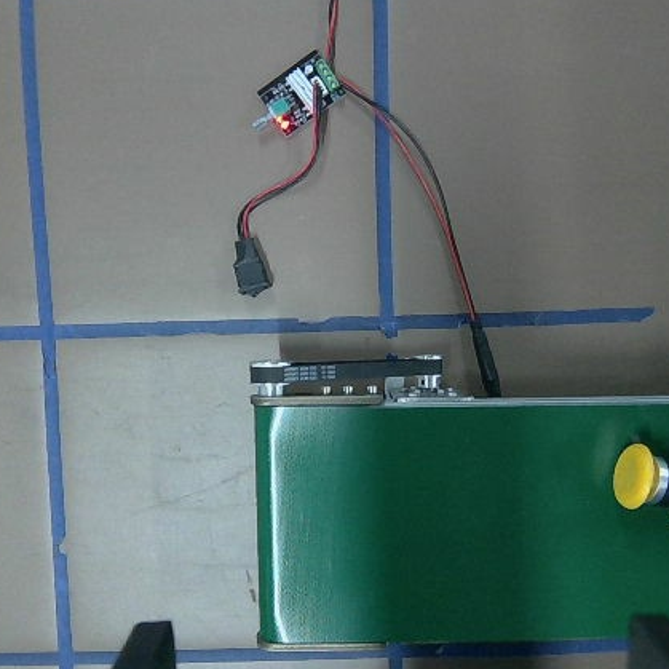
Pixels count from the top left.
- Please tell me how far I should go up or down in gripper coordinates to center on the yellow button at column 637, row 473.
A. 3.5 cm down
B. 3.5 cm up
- A.
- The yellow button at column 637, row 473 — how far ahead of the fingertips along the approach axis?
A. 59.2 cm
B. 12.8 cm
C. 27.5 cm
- C.
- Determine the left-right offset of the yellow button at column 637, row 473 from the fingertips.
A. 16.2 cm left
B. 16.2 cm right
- B.
